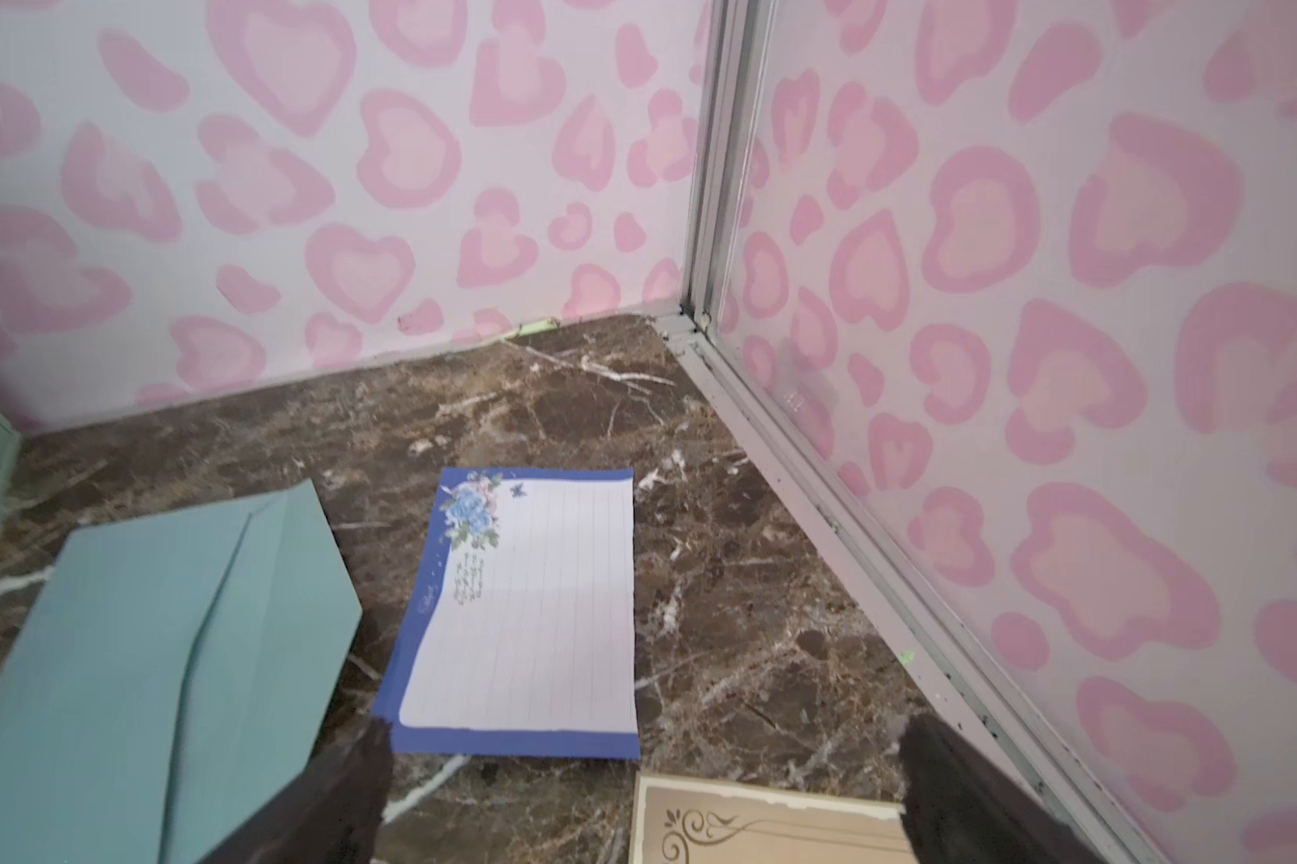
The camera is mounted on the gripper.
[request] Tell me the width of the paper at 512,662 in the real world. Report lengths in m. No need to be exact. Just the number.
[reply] 0.12
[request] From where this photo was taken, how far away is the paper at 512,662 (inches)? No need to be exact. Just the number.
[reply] 10
